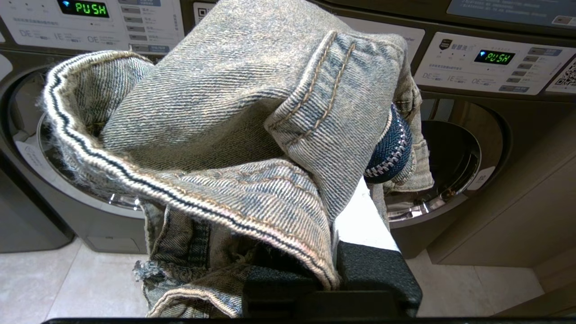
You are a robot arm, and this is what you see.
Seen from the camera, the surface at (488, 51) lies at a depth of 52.2 centimetres.
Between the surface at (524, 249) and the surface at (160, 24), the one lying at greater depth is the surface at (524, 249).
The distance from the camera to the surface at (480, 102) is 61.5 centimetres.
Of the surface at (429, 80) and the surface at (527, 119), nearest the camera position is the surface at (429, 80).
